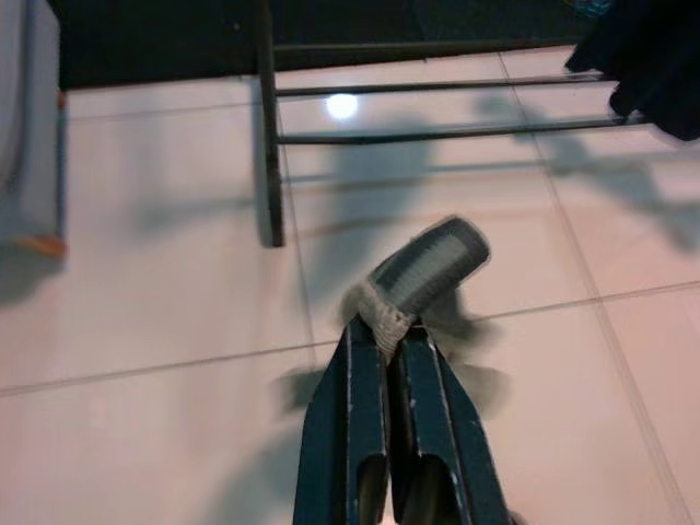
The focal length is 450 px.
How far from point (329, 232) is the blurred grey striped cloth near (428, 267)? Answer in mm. 708 millimeters
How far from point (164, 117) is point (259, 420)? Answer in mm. 598 millimeters
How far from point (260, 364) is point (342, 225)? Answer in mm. 281 millimeters
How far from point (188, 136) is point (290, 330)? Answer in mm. 430 millimeters
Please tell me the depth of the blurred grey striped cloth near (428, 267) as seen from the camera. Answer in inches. 3.7 inches
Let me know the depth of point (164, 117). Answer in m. 0.859 meters
